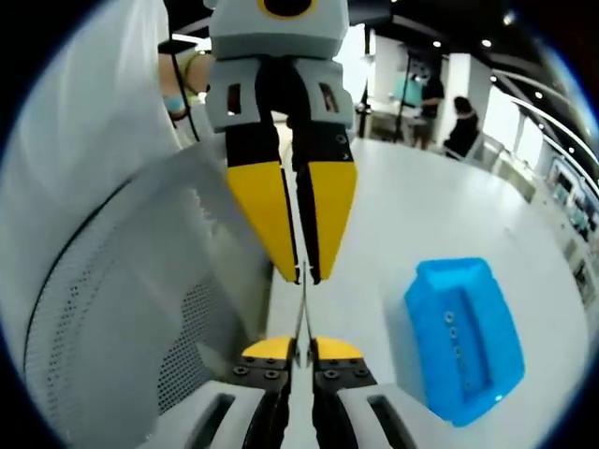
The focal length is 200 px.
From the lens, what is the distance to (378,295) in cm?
20.8

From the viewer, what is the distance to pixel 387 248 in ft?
0.85

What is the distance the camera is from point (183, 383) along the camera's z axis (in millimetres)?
130

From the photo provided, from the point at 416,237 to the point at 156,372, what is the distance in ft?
1.25

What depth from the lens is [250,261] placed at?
0.23m

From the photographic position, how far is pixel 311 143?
74 millimetres

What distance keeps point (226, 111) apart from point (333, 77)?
2.47 inches

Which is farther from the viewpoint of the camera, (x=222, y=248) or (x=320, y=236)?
(x=222, y=248)

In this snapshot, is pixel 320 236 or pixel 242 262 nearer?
pixel 320 236

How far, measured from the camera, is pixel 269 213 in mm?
69

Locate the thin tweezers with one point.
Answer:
(302, 313)

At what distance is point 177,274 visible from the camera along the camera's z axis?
0.16m

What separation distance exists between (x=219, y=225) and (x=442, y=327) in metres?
0.24

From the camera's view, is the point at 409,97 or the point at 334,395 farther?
the point at 409,97

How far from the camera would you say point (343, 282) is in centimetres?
22.1

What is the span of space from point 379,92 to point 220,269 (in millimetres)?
4199

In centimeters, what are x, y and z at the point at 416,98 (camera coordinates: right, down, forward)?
(102.6, -127.0, 121.9)

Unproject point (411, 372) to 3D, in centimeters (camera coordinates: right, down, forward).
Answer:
(10.8, 13.2, 14.1)
